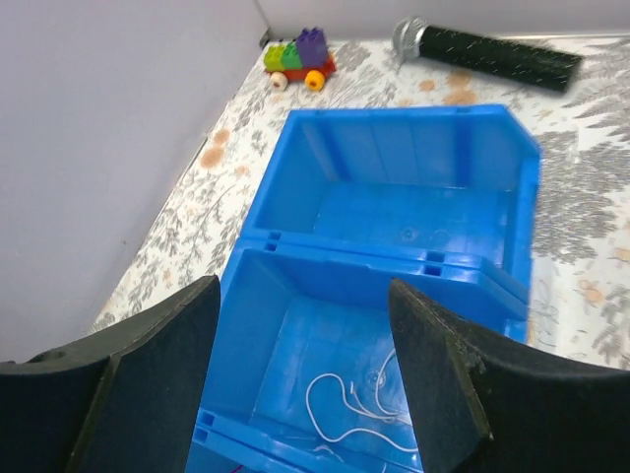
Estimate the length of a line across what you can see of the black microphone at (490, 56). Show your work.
Real size ≈ 22.6 cm
Edges: (392, 37), (576, 74)
Size in pixels = √((576 − 392)² + (74 − 37)²) = 188 px
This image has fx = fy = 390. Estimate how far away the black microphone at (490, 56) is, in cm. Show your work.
Distance = focal length × real size / size in pixels = 390 × 22.6 / 188 = 46.9 cm
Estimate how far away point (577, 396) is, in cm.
4.7
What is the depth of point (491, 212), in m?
0.39
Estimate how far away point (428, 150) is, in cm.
37.8
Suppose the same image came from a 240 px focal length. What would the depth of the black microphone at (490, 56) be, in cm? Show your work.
Distance = focal length × real size / size in pixels = 240 × 22.6 / 188 = 28.9 cm
